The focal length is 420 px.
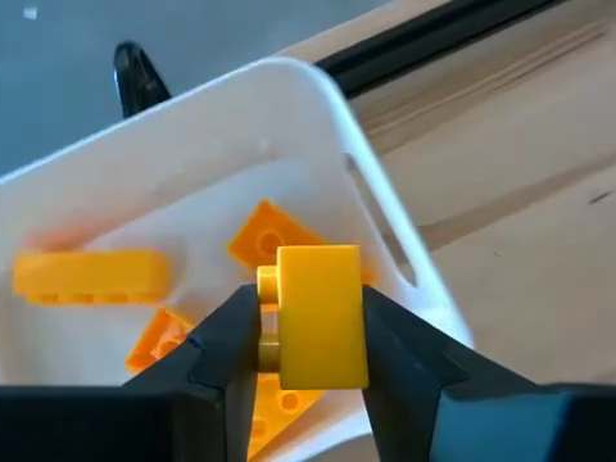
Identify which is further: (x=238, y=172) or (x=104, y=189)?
(x=238, y=172)

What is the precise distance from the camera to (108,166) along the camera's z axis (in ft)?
0.54

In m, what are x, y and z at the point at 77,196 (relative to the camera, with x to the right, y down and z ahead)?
(-0.102, -0.015, 0.175)

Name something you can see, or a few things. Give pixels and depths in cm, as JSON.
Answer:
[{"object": "yellow block", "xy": [316, 315], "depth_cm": 9.0}]

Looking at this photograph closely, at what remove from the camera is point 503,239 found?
22.4cm

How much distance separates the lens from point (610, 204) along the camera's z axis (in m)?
0.23

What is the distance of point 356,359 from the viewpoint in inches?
3.52

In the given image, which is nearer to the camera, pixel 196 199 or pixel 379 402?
pixel 379 402

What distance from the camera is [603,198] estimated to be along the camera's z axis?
0.23 meters

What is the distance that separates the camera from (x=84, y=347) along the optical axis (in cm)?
20.4

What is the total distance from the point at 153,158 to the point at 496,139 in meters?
0.18

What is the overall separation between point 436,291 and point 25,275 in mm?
177

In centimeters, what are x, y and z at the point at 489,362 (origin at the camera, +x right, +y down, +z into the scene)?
(3.0, 2.2, 7.1)

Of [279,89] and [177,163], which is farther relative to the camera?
[177,163]

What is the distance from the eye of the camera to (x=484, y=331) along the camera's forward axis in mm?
215

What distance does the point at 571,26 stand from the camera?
25.0 centimetres

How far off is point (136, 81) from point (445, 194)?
0.17 meters

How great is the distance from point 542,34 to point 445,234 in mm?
132
